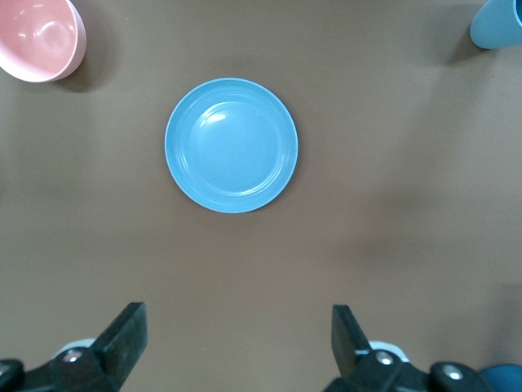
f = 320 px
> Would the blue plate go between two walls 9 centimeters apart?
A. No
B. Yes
A.
